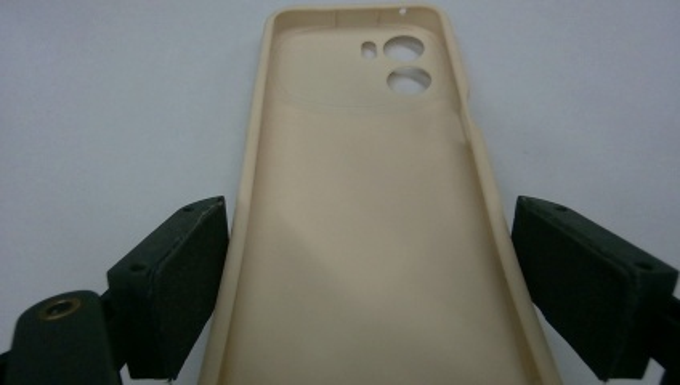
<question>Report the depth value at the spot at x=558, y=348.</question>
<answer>~0.086 metres</answer>
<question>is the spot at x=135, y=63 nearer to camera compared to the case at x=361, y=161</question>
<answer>no</answer>
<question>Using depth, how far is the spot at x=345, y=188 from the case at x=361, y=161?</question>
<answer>~0.013 metres</answer>
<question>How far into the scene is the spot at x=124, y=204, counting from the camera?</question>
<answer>~0.123 metres</answer>
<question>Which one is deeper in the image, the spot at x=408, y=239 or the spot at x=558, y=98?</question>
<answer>the spot at x=558, y=98</answer>
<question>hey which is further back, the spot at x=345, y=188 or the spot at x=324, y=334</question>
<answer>the spot at x=345, y=188</answer>
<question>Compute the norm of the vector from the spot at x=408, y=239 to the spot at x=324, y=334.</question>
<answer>~0.033 metres</answer>
